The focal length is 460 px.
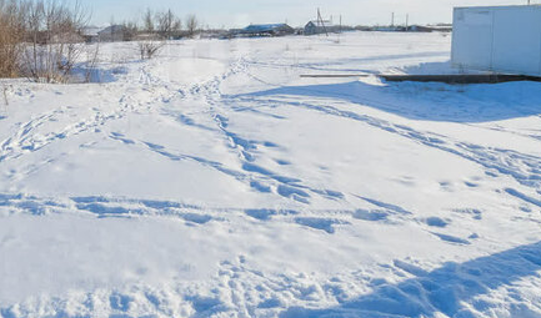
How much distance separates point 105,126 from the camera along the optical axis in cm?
786

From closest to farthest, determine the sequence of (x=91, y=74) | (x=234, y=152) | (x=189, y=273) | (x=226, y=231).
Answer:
1. (x=189, y=273)
2. (x=226, y=231)
3. (x=234, y=152)
4. (x=91, y=74)

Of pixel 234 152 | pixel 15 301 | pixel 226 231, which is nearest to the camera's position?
pixel 15 301

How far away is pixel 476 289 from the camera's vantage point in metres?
3.45

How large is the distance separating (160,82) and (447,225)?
11.8 m

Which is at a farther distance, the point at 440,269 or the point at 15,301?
the point at 440,269

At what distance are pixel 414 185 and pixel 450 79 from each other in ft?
34.3

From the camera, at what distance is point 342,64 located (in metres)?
22.2

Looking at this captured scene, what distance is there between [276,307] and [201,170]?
9.95 ft

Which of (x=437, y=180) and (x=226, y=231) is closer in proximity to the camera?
(x=226, y=231)

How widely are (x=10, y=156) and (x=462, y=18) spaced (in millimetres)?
16348

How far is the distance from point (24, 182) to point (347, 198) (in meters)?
3.57

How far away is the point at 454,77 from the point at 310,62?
8.56m

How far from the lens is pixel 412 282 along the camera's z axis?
3495 millimetres

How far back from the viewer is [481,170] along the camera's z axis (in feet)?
22.2

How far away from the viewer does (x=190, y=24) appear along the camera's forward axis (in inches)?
2132

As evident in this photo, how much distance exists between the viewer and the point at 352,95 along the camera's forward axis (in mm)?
12820

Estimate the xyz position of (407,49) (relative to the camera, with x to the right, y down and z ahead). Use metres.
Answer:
(7.74, -6.97, 30.83)

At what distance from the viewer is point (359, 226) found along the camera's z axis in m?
4.48

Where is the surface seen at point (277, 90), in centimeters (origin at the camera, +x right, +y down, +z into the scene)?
(2, -203, 1357)

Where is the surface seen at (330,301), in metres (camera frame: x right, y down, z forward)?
(0.30, 0.85, 3.16)

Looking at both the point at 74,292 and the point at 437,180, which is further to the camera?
the point at 437,180

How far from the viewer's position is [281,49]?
1243 inches
